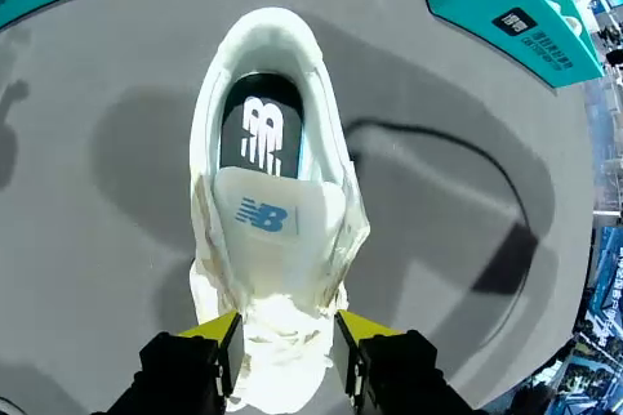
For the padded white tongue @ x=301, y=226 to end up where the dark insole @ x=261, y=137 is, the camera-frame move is 3 cm left, 6 cm up and 5 cm forward.
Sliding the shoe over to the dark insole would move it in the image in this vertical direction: up.
